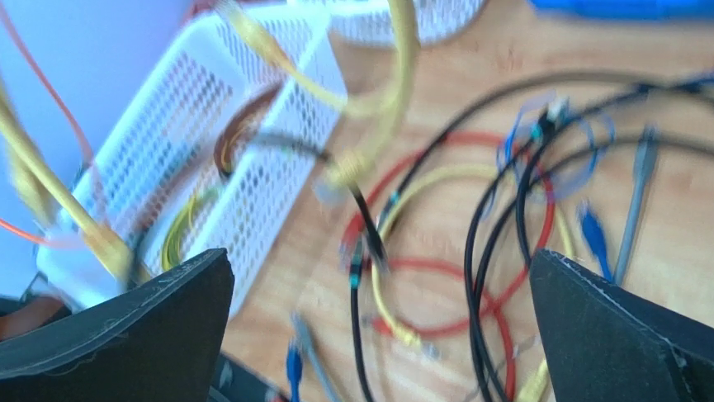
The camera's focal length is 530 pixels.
The distance between the lens and point <365, 128> is 56.1 centimeters.
The camera is separated from point <212, 90> by 69.2 centimeters.
Point <400, 320> has a depth from the camera of 42.5 centimeters.
The estimated distance from point <472, 326> to point <35, 60> is 68.3 centimeters.
Point <479, 58> sits 52.1 centimeters from the camera.
From the lens, point <472, 326> is about 36.9 centimeters away.
Of point <277, 311> and point <35, 60>, the lower depth value goes to point <277, 311>.
